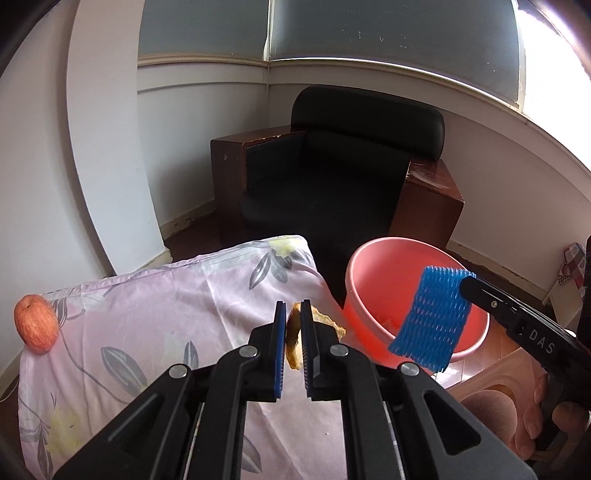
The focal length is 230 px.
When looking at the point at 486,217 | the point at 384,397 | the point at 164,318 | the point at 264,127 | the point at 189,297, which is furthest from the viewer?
the point at 264,127

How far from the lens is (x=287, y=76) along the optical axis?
3.810 ft

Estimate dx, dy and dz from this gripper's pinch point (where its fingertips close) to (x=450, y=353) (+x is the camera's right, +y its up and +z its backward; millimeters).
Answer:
(126, -48, -6)

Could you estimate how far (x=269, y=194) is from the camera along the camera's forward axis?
83.6cm

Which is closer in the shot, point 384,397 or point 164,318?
point 384,397

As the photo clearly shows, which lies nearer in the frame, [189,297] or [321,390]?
[321,390]

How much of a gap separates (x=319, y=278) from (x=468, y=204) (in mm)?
1233

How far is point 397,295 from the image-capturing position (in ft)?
1.30

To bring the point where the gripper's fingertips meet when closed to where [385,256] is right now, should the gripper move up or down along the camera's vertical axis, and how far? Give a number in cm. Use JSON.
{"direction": "up", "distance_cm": 2.5}

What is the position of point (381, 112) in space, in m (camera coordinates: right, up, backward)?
(0.423, 0.667, -0.899)

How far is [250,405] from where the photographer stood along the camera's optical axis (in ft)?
0.59

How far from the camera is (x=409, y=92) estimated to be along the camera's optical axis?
0.86 metres

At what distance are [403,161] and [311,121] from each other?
0.52m

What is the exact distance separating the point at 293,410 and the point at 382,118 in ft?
3.79

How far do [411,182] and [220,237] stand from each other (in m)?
0.88

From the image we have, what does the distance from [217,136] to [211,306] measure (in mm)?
1256

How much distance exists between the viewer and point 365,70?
90.7cm

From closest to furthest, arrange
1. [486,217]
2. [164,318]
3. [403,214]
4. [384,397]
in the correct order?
[384,397] < [164,318] < [403,214] < [486,217]

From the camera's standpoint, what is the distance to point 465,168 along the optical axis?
91.5cm

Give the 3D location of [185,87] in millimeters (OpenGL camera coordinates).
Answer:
(-551, 832, -846)

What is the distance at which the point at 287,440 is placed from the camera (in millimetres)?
153

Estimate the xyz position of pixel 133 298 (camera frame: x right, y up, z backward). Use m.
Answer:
(-0.223, -0.067, -0.255)

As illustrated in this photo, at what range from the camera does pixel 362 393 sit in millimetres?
53

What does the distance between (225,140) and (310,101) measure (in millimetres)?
582

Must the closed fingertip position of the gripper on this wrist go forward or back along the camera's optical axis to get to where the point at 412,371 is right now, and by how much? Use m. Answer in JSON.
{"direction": "back", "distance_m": 0.070}

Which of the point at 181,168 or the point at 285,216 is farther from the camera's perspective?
the point at 181,168

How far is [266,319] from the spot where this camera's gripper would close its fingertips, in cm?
13.6
